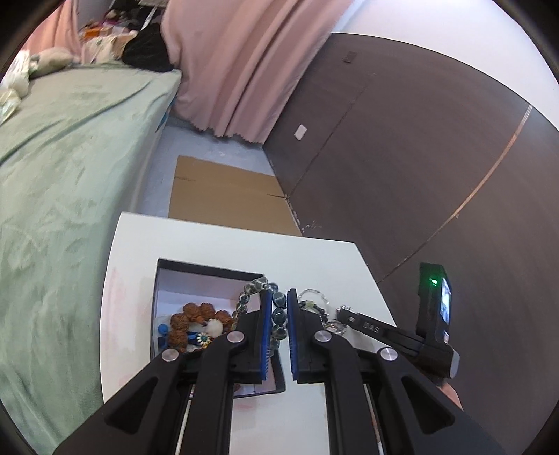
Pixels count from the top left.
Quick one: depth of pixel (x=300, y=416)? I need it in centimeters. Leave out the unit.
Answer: 17.6
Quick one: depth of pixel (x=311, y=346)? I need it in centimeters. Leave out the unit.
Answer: 7.7
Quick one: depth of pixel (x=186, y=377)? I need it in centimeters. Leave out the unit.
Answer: 6.1
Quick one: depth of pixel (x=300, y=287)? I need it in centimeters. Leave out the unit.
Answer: 30.7
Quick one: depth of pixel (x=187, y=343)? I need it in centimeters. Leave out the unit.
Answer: 16.9
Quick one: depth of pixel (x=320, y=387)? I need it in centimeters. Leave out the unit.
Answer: 21.1
